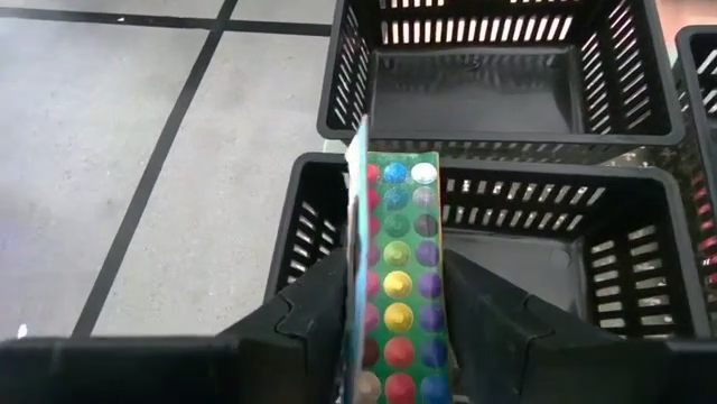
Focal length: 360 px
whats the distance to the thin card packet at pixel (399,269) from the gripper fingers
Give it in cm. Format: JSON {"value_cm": 1.7}
